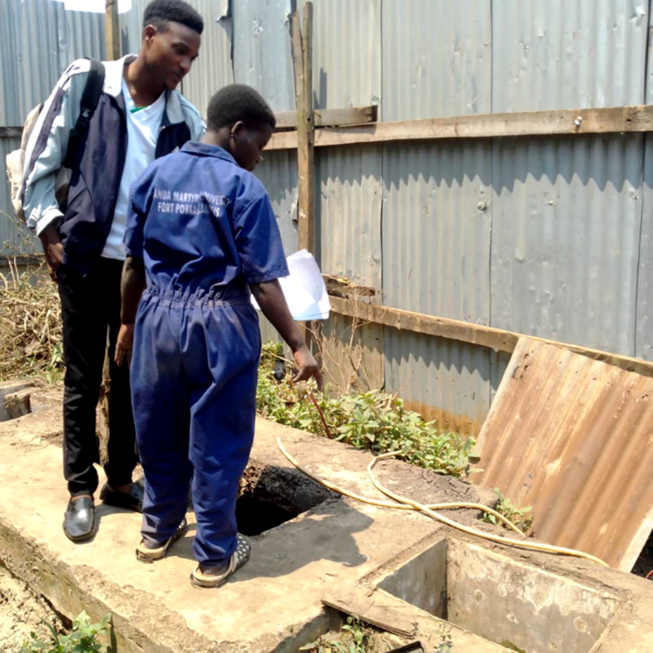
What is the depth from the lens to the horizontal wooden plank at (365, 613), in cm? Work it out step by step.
Opposite edges: (325, 593), (416, 631)
Real size parallel to the image plane ≈ 34.5 cm
Apparent size = √((416 − 325)² + (631 − 593)²) = 99 px
Focal length ≈ 740 px
Depth = focal length × real size ÷ apparent size = 740 × 34.5 ÷ 99 = 257.9 cm
